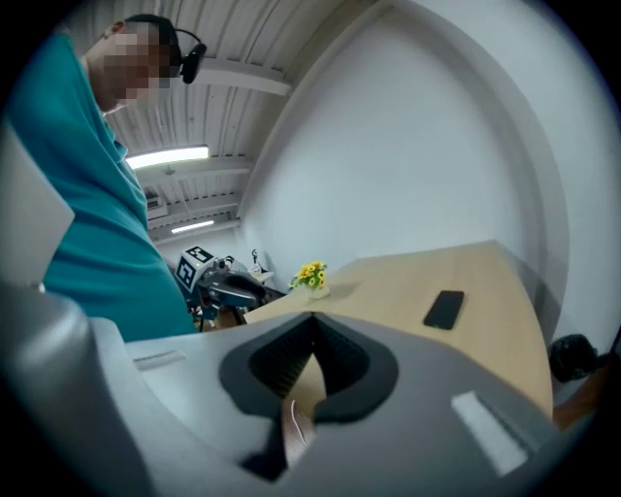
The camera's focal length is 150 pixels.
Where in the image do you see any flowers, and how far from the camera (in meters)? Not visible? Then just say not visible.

(310, 276), 0.64 m

